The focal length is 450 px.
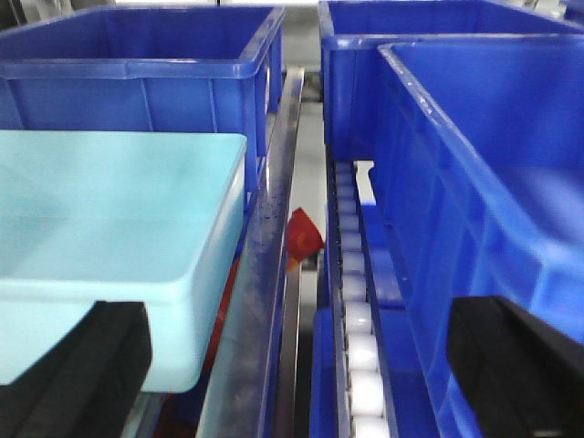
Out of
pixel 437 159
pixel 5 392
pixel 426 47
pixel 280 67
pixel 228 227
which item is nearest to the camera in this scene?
pixel 5 392

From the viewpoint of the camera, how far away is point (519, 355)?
9.3 cm

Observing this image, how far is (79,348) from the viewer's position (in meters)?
0.094

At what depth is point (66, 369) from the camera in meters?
0.088

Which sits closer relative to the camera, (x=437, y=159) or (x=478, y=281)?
(x=478, y=281)

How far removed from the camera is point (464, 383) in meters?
0.108

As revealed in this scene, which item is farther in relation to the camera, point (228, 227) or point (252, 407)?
point (228, 227)

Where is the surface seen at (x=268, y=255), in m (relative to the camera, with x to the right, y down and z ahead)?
(-0.022, 0.050, 0.441)

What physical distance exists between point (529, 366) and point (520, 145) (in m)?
0.559

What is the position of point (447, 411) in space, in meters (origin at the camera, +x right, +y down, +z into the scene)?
(0.092, 0.123, 0.269)

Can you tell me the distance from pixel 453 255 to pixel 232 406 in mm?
174

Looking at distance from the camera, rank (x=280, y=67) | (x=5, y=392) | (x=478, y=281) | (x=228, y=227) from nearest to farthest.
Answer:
(x=5, y=392) → (x=478, y=281) → (x=228, y=227) → (x=280, y=67)

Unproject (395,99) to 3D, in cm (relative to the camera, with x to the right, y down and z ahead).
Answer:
(10.1, -10.2, 44.0)

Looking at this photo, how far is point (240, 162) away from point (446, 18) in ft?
2.067

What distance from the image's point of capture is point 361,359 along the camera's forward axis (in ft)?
1.172

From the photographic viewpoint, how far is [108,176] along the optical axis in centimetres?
49.1

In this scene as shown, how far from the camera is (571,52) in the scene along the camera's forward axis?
51.8cm

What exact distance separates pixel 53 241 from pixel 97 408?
0.454 metres

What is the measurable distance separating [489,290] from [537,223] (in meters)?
0.315

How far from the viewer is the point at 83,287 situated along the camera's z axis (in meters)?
0.256

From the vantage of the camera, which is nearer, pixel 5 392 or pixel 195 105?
pixel 5 392

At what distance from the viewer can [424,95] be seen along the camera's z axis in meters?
0.351
